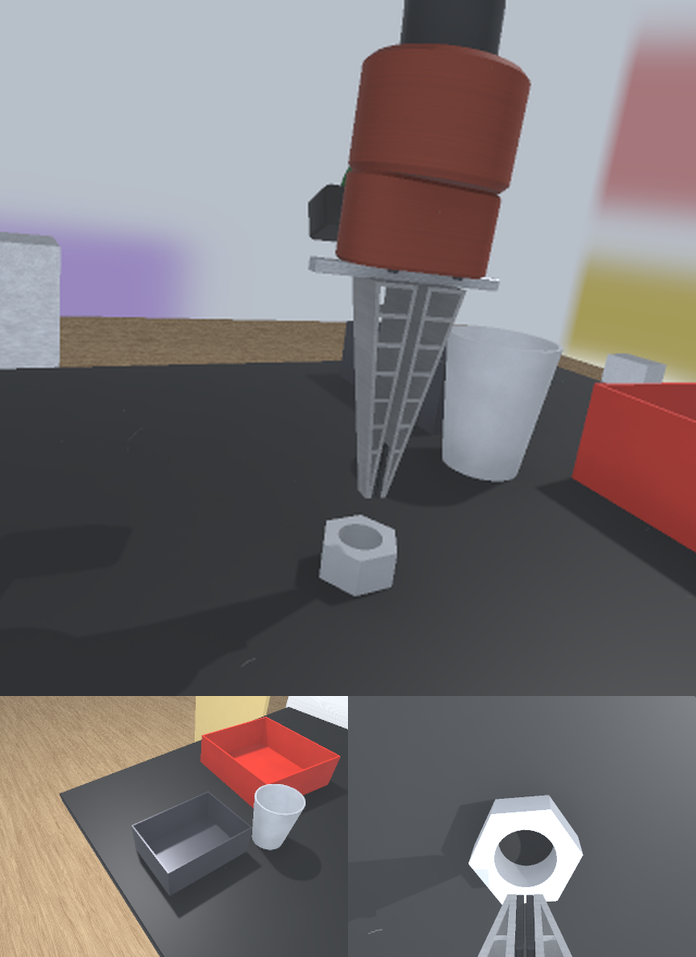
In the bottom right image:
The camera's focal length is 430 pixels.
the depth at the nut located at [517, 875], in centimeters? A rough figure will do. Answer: 18
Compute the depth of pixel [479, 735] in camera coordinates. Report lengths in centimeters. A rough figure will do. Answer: 17
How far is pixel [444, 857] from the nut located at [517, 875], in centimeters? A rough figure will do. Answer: 3
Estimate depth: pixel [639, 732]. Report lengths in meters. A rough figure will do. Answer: 0.17
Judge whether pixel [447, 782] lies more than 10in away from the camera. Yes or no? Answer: no
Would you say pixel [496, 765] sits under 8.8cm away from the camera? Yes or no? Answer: no
